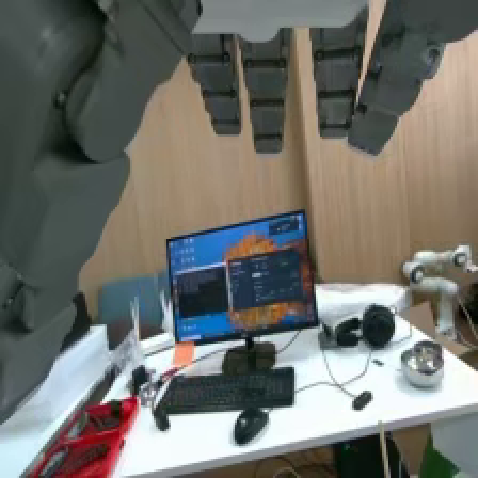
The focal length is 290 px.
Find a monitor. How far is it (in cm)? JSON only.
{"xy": [248, 276], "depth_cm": 110.2}
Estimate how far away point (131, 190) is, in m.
2.725
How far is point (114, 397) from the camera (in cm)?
107.1
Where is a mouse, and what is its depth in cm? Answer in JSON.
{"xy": [250, 425], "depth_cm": 76.2}
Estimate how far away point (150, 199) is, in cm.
274.5
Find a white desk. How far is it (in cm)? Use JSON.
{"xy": [319, 427], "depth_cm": 75.0}
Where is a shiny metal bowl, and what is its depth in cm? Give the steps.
Location: (423, 365)
Edge pixels: (402, 363), (442, 363)
Span in pixels = 442 - 402 = 40 px
Physical span ≈ 10.5 cm
Distance = focal length × physical span / span in pixels = 290 × 10.5 / 40 = 76.1 cm
